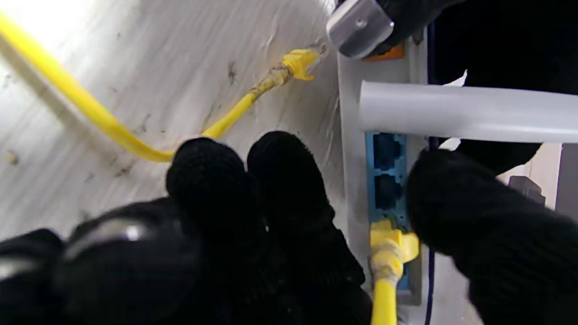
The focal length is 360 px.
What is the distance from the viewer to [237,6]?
16.5 cm

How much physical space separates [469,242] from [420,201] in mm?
13

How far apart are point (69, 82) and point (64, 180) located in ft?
0.096

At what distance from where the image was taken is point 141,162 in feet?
0.422

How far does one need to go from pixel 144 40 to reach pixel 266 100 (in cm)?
6.5

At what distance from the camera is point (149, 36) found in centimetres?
13.1

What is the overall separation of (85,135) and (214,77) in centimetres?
5.8

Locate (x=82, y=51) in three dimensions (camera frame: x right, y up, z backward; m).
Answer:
(-0.065, 0.035, -0.114)

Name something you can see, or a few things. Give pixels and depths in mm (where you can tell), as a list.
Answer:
- yellow cable (382, 322)
- router (382, 188): 122 mm

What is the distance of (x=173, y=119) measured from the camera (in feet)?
0.455

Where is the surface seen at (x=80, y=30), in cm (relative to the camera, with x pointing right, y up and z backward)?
(-6.5, 4.1, -11.3)

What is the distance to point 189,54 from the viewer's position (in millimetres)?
145

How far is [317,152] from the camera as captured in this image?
0.213 m

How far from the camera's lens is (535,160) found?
0.555m

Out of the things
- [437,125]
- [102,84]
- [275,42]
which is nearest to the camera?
[437,125]

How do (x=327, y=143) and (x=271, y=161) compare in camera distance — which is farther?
(x=327, y=143)

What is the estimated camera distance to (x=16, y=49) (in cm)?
10.0

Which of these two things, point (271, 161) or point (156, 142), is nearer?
point (271, 161)
